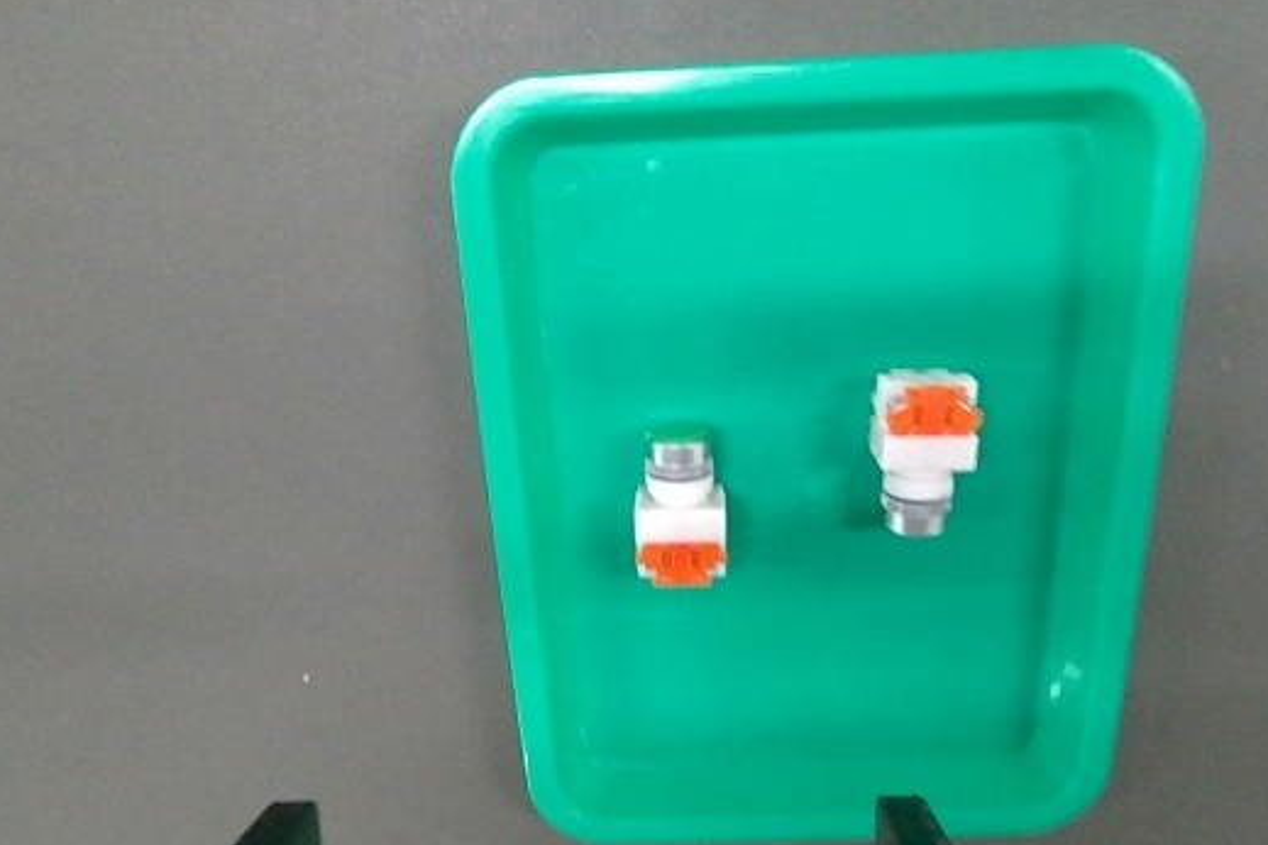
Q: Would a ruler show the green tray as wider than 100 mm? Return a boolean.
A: true
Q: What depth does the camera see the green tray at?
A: about 369 mm
